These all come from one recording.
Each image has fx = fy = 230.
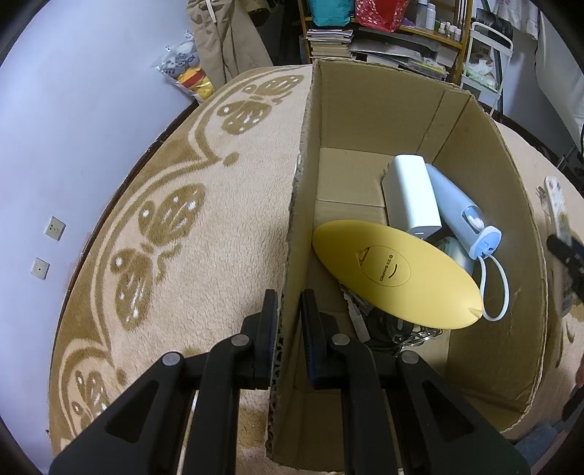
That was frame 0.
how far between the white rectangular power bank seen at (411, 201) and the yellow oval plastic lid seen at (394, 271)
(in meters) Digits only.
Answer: 0.052
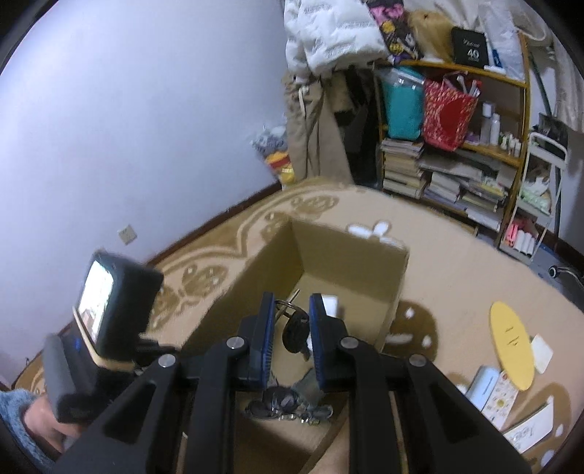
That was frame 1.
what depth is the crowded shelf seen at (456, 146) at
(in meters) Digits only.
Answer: 0.623
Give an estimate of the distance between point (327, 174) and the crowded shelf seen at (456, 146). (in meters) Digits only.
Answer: 0.684
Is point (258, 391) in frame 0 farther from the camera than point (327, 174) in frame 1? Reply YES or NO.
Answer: NO
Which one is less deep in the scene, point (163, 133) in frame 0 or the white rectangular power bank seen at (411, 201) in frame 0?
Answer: white rectangular power bank seen at (411, 201) in frame 0
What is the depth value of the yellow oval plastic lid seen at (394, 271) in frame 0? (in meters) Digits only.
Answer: 0.135
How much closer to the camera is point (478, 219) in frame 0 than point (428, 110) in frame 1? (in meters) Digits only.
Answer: 0.501
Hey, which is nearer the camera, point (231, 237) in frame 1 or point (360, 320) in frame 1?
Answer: point (360, 320) in frame 1
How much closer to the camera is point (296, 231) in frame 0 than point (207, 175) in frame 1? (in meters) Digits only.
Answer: 1.022
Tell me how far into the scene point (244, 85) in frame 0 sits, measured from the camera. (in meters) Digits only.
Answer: 0.367
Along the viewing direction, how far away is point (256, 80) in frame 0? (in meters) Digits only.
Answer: 0.371
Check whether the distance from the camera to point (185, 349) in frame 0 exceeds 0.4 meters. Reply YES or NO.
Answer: NO
